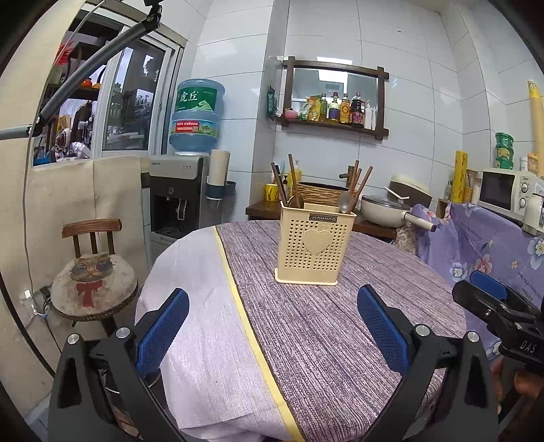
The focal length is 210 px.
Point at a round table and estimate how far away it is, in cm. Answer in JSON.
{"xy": [306, 333], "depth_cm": 27.3}
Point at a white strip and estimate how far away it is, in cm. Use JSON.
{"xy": [204, 306], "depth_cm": 30.5}
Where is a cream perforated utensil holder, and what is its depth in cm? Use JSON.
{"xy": [312, 245], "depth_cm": 38.1}
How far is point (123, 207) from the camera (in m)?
0.804
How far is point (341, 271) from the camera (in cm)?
47.6
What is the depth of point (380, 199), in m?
0.987
